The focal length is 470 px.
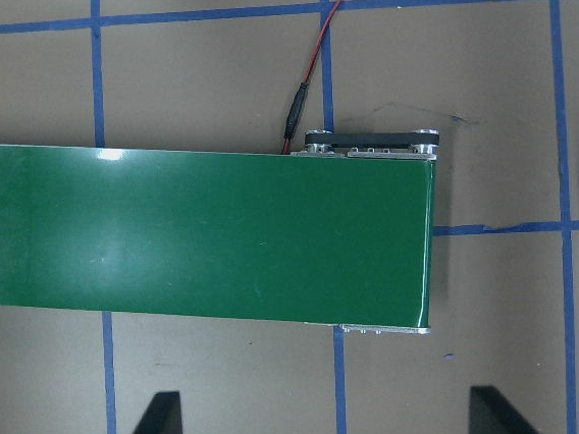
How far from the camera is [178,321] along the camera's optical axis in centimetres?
50.3

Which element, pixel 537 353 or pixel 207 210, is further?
pixel 537 353

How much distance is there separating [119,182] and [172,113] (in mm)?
107

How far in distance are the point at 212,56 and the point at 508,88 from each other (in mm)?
311

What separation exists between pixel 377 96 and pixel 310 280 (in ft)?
0.685

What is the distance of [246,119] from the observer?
499 mm

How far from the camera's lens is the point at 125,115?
0.502m

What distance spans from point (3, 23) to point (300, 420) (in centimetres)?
53.2

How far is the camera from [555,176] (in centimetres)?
48.9

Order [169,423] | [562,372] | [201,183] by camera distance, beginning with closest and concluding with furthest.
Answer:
[169,423], [201,183], [562,372]

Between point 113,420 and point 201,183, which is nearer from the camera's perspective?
point 201,183

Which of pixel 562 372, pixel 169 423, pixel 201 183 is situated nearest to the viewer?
pixel 169 423

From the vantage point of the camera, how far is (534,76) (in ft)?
1.603

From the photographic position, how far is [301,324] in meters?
0.498

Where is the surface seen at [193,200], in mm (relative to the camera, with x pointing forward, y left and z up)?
(434, 89, 15)

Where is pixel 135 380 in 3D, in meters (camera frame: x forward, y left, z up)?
(0.505, 0.166, -0.176)

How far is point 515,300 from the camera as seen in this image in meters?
0.492

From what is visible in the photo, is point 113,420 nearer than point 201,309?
No

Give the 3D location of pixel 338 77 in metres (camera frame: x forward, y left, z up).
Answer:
(0.495, -0.052, 0.146)

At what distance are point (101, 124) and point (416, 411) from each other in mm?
452

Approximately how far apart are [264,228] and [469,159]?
0.755 feet

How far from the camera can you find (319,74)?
49.6 cm

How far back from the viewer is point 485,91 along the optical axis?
491mm
